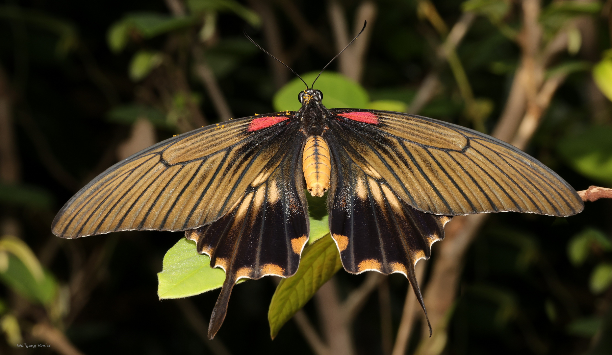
the butterfly at (316, 157) depth (from camera) ... 18.4 cm
real distance the green leaf at (303, 281) to the point at (198, 138) ... 5.4 cm
depth to the green leaf at (303, 281) ... 15.8 cm
the point at (198, 138) camera distance ... 18.9 cm
closer to viewer the point at (306, 266) vs the point at (422, 124) ... the point at (306, 266)
